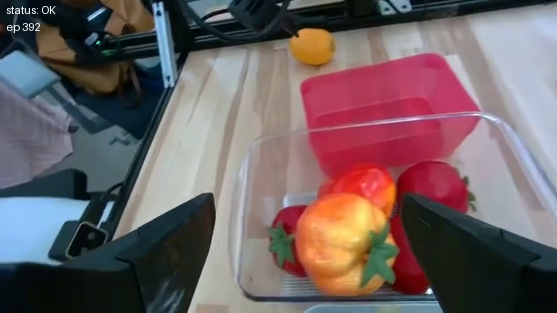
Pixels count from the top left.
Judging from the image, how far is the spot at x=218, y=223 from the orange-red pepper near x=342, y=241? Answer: 20.5 centimeters
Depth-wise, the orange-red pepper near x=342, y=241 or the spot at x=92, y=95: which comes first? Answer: the orange-red pepper near x=342, y=241
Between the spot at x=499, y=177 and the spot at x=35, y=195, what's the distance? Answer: 95.4 centimeters
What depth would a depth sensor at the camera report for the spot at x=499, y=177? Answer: 31.9 centimeters
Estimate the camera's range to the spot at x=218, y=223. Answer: 35.6 centimeters
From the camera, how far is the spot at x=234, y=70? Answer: 53.6 centimeters
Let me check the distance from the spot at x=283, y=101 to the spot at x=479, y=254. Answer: 41.2 centimeters
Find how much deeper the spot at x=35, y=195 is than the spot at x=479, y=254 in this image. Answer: 63.4 centimeters
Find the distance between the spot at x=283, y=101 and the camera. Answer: 46.0 centimeters
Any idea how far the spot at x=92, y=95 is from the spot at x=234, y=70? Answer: 87.8 centimeters
